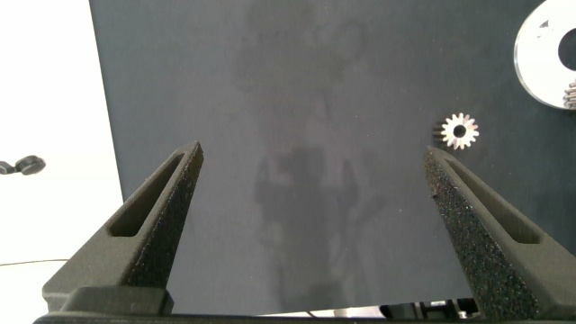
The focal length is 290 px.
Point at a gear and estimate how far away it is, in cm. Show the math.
Location: (459, 133)
Endpoints: (442, 138), (474, 124)
Span in the image = √((474 - 442)² + (138 - 124)²) = 35 px
Real span ≈ 4.1 cm
Depth = focal length × real span / span in the image = 290 × 4.1 / 35 = 34.0 cm
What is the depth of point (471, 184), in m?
0.10
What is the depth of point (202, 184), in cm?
39.0
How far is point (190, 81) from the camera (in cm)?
37.8
